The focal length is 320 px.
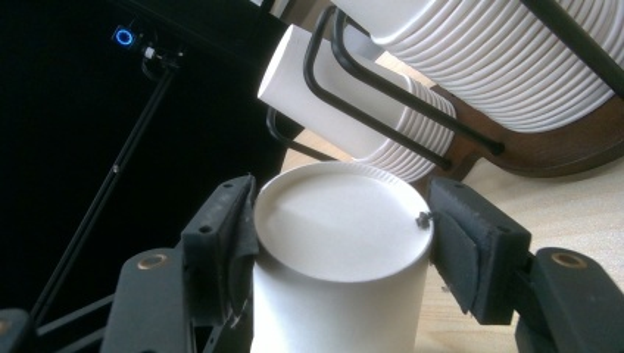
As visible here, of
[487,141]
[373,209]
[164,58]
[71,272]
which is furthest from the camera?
[164,58]

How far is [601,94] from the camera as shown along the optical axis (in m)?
0.143

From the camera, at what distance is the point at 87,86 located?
116.2 centimetres

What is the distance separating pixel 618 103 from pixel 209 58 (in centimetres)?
143.4

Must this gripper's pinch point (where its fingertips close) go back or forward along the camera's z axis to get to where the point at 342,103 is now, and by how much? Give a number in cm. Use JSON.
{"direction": "forward", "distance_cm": 7.9}

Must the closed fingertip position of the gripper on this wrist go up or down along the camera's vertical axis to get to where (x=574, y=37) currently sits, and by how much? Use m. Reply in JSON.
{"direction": "up", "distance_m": 0.056}

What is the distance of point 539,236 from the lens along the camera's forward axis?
162mm

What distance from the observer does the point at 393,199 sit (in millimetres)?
96

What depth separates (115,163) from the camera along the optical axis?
1.170 m

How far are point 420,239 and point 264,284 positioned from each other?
0.141 feet

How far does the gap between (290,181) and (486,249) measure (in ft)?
0.190

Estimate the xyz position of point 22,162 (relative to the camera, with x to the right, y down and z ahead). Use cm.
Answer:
(-96.0, -4.6, 105.6)

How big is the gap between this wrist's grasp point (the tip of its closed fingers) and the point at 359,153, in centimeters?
12.7

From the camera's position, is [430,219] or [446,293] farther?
[446,293]

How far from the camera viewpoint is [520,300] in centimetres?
6.9

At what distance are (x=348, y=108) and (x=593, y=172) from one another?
0.413ft

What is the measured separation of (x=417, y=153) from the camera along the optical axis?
0.703ft

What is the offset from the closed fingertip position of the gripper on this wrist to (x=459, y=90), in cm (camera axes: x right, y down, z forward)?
(6.5, -4.9, 4.6)

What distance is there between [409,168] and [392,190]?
0.140 meters

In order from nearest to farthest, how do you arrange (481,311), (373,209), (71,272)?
(481,311) < (373,209) < (71,272)

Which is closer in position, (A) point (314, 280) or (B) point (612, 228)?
(A) point (314, 280)

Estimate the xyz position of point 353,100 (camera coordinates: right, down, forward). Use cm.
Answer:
(2.7, -4.8, 20.4)

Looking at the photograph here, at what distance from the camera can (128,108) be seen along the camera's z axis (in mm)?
1228

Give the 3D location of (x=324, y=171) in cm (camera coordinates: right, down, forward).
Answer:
(0.5, -0.2, 11.1)

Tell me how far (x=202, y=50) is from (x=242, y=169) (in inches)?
20.72

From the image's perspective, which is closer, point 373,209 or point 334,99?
point 373,209

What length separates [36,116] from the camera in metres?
1.082
